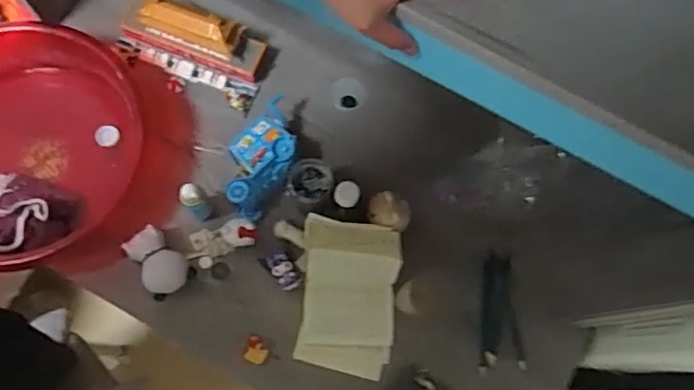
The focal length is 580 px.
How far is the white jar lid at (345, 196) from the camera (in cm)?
75.4
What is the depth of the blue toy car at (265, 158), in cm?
86.2
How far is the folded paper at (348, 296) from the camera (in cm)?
80.5
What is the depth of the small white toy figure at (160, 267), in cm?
81.3
